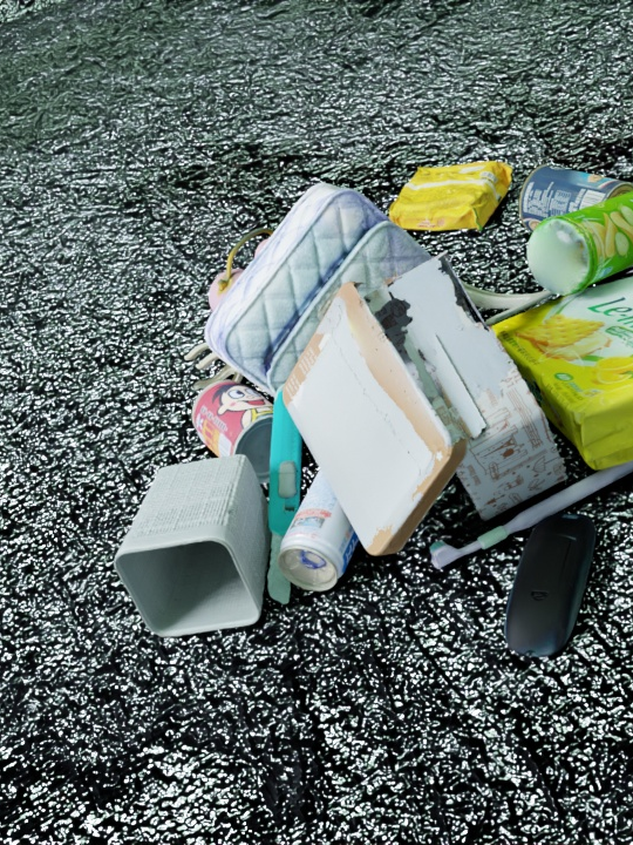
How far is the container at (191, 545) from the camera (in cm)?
84.0
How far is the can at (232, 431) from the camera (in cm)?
96.1
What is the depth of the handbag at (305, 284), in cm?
96.3
